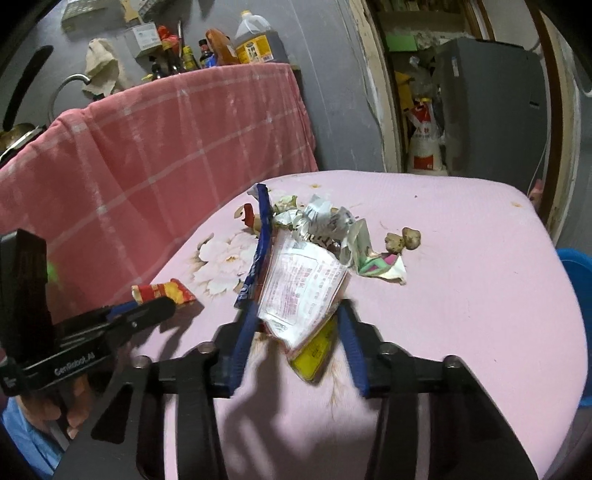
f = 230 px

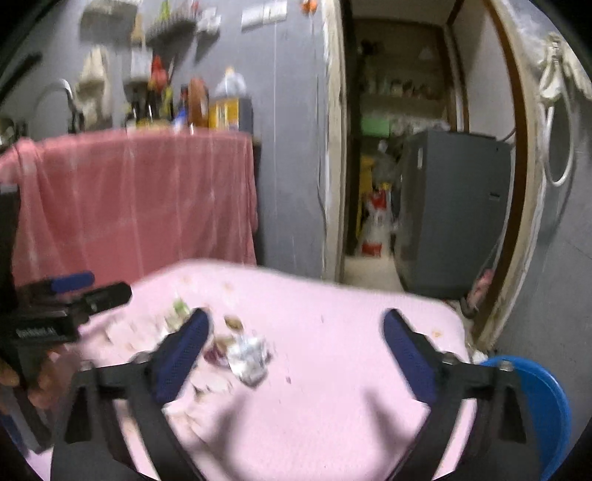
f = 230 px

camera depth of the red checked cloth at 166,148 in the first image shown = 26.4 centimeters
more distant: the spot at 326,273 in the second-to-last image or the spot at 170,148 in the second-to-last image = the spot at 170,148 in the second-to-last image
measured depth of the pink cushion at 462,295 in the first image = 12.1 centimeters
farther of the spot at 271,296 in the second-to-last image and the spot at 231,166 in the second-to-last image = the spot at 231,166 in the second-to-last image
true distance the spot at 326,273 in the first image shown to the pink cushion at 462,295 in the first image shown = 10.3 centimeters
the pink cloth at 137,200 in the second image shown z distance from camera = 29.7 centimeters
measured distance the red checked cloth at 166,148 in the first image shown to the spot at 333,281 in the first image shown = 29.9 centimeters
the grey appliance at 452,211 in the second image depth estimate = 83.8 centimeters
